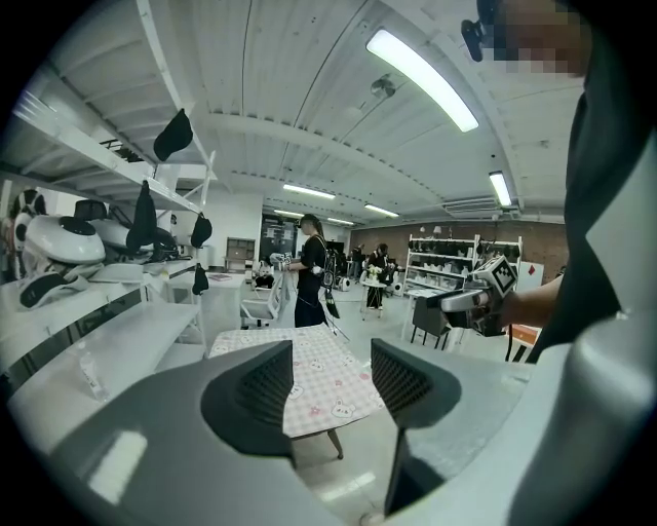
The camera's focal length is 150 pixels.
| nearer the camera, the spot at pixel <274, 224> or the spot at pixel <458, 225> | the spot at pixel <458, 225> |
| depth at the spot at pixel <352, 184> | 3.33 m |
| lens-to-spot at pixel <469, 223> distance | 2.86 m |
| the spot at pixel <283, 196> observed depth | 4.35 m |
